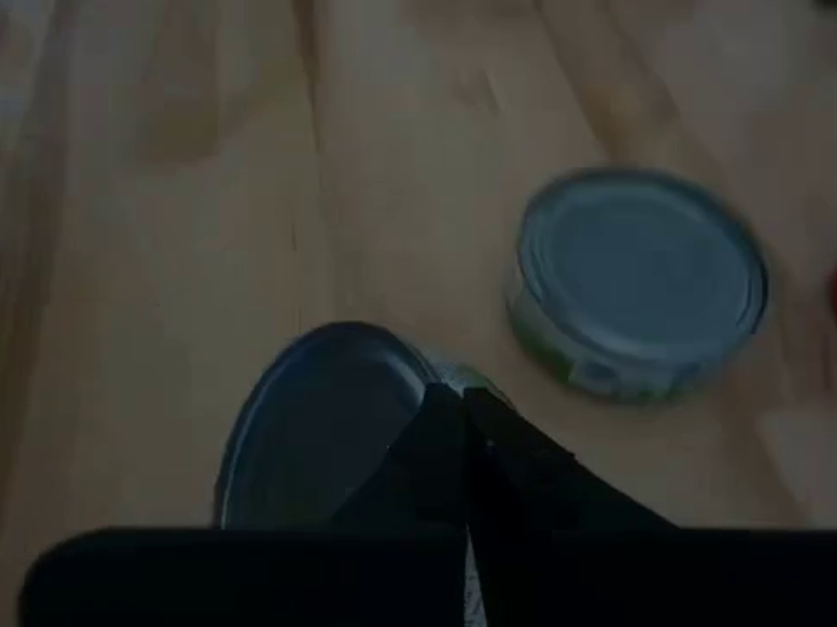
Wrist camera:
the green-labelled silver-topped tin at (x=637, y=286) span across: 8 centimeters
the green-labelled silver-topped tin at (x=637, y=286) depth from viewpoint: 19 centimeters
